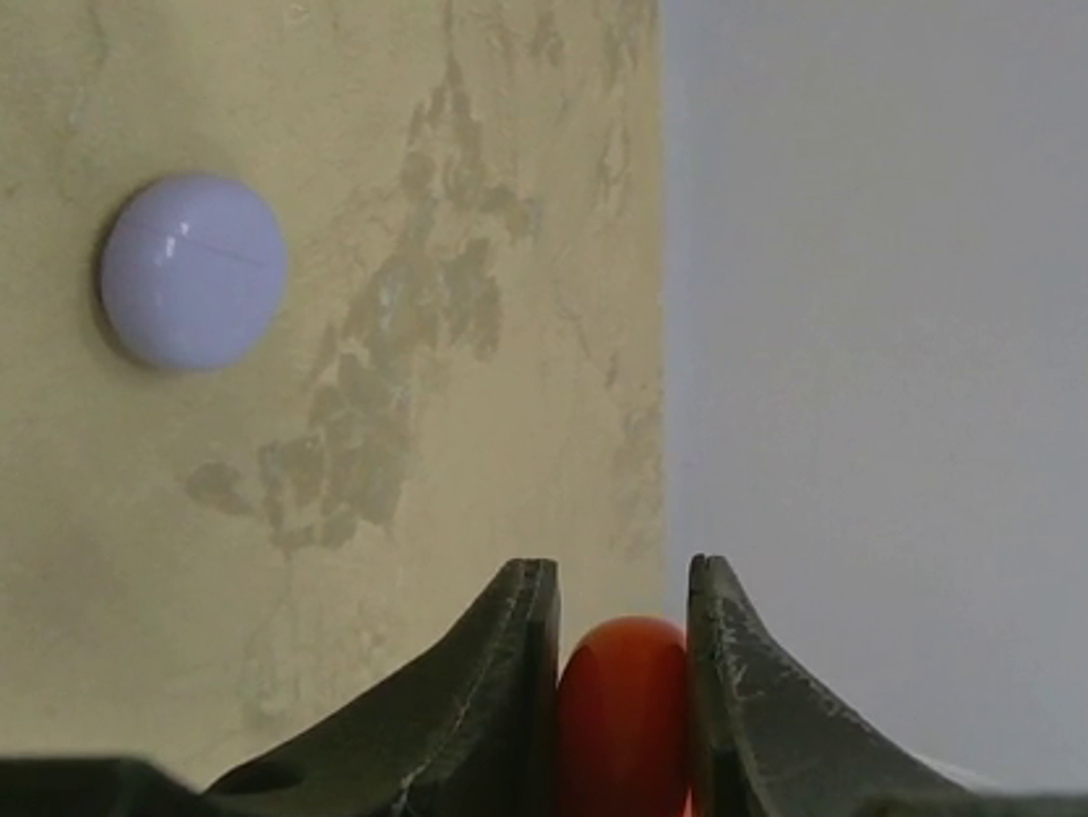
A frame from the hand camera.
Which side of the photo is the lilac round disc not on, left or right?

right

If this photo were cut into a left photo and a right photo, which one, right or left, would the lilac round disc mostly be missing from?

right

